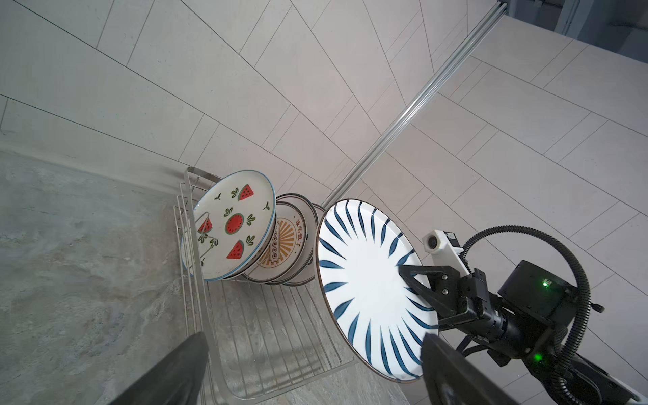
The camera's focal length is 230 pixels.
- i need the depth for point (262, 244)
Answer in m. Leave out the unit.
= 0.358
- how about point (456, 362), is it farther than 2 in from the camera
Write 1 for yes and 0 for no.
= 1
